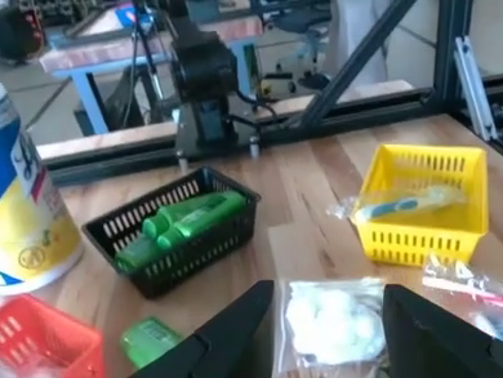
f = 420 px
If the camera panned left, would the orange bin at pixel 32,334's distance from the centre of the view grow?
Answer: No.
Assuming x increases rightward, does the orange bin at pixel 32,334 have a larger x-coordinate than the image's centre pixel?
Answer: No.
